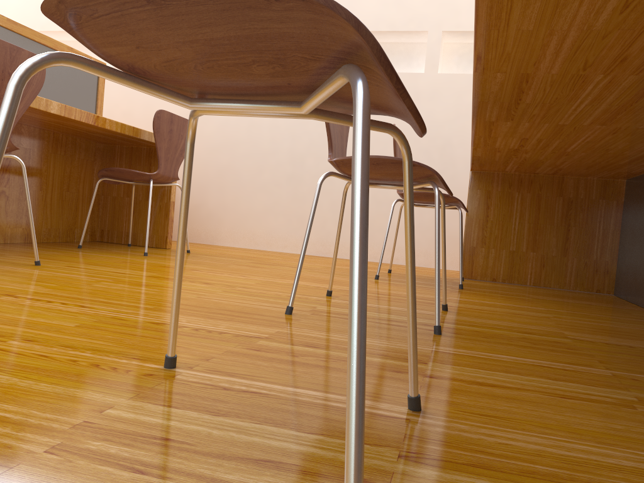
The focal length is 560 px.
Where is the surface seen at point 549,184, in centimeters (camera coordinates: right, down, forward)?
(113, -28, 276)

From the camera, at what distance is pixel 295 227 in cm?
371

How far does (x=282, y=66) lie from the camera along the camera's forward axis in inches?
18.2

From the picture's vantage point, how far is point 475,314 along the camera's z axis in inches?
65.1

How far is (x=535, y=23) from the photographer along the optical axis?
837mm

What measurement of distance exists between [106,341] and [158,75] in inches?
22.8

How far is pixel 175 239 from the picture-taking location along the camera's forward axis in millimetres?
3932

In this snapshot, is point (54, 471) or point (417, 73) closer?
point (54, 471)

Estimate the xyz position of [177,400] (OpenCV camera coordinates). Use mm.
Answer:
(-178, 196, 687)

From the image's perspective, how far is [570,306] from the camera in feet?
6.77

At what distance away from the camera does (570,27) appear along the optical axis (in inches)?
33.0

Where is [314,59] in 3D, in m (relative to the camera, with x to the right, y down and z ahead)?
(-0.01, -0.14, 0.44)

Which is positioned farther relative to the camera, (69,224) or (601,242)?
(69,224)

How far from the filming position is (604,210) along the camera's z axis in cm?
270

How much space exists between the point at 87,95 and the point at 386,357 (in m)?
2.71

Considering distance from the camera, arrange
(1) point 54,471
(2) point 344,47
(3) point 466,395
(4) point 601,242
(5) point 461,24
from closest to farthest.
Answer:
1. (2) point 344,47
2. (1) point 54,471
3. (3) point 466,395
4. (4) point 601,242
5. (5) point 461,24

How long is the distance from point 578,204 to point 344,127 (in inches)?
64.2

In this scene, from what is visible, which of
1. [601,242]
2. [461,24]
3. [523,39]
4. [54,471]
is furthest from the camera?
[461,24]

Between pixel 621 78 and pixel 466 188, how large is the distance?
7.77ft

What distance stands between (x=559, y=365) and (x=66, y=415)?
869 millimetres

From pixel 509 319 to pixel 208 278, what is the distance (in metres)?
1.00

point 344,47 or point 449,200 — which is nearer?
point 344,47

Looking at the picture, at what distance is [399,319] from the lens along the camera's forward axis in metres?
1.44
